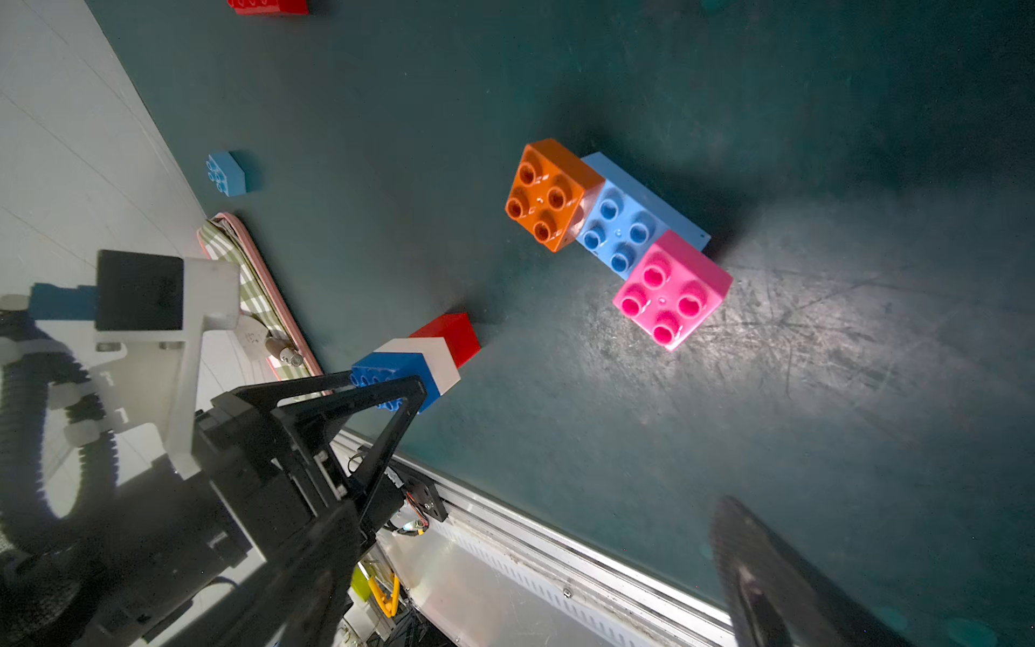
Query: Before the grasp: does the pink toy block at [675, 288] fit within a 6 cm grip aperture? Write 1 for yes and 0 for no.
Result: 1
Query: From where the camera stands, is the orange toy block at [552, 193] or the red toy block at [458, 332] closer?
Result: orange toy block
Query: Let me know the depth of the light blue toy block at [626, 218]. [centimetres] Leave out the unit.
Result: 15.9
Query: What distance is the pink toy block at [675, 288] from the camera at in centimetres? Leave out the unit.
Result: 13.9
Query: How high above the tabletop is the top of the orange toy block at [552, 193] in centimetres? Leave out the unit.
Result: 4.4
